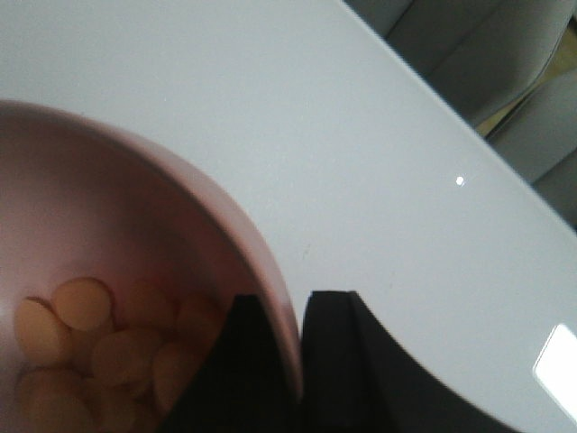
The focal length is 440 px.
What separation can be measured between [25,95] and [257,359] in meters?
0.375

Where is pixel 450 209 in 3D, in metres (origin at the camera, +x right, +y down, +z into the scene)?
(0.178, 0.004, 0.484)

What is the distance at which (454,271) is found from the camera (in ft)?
1.466

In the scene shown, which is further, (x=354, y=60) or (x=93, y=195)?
(x=354, y=60)

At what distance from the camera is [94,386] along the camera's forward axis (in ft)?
0.475

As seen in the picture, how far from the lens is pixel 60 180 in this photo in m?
0.138

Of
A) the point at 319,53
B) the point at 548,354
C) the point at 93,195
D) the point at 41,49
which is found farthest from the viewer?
the point at 319,53

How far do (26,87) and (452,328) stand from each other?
43.1cm

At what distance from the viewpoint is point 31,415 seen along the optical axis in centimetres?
13.8

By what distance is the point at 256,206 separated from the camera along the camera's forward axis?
1.321 feet

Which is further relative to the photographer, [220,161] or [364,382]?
[220,161]

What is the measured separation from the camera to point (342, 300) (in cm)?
11.6

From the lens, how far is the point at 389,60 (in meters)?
0.566

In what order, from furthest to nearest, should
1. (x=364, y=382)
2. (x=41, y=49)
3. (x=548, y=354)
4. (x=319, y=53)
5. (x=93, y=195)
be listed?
(x=319, y=53)
(x=548, y=354)
(x=41, y=49)
(x=93, y=195)
(x=364, y=382)

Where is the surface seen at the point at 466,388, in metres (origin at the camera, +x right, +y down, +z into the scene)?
(0.157, 0.159, 0.391)

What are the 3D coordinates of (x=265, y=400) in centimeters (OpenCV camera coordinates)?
(-0.4, 3.4, 7.9)

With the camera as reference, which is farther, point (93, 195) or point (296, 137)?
point (296, 137)

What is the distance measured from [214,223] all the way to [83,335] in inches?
2.40

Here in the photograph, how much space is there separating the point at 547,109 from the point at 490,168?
0.235 metres

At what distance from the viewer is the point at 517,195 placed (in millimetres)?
532

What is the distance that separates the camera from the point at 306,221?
413 millimetres

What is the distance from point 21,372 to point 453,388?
34.8cm

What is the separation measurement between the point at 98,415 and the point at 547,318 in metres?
0.460
